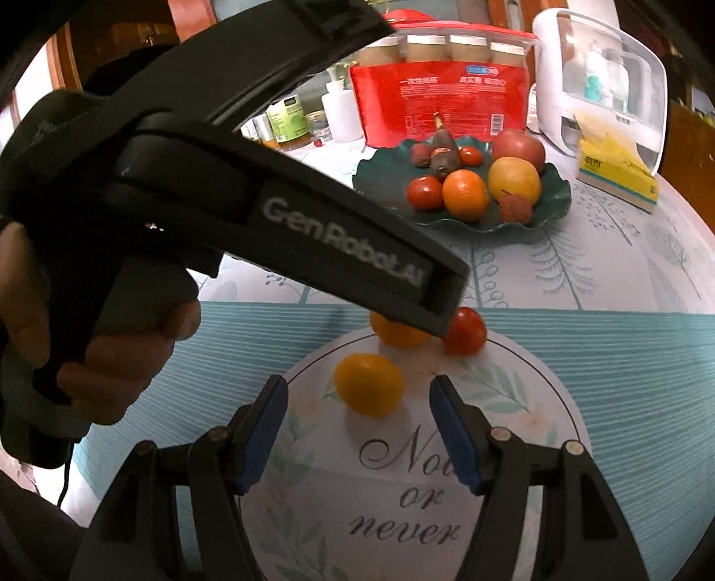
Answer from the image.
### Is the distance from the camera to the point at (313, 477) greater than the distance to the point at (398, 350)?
no

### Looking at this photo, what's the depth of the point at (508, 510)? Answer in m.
0.043 metres

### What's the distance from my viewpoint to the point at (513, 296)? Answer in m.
0.168 metres

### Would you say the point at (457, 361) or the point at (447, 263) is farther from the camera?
the point at (457, 361)

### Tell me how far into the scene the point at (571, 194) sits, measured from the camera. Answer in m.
0.235 metres

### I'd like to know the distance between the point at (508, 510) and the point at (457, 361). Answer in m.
0.110 metres

